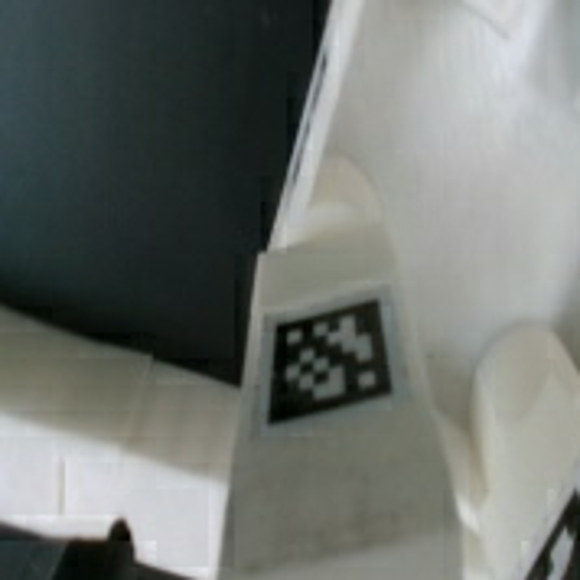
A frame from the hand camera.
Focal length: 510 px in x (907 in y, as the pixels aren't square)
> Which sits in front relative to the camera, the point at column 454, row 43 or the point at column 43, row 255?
point at column 454, row 43
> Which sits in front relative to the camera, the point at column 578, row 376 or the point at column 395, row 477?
point at column 395, row 477
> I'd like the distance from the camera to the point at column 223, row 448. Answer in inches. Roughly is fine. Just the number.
6
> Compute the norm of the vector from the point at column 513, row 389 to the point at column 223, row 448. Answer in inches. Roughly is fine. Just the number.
3
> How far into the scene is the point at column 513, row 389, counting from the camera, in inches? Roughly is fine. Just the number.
6
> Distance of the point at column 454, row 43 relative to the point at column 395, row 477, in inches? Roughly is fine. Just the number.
4
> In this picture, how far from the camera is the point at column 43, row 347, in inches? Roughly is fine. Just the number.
6
